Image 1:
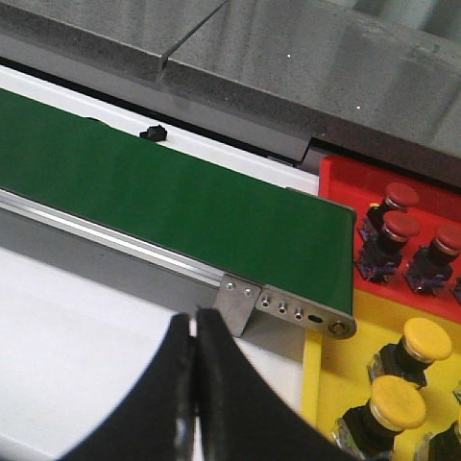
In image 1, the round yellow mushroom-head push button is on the right.
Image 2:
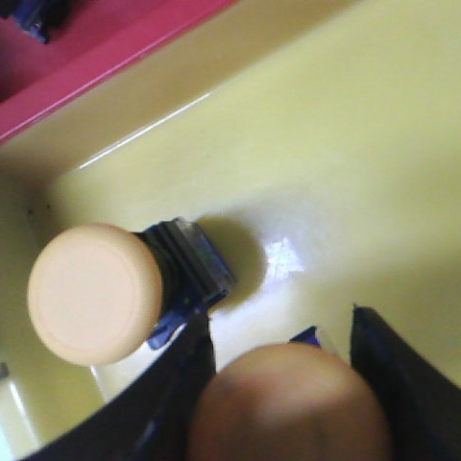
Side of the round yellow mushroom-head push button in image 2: left.
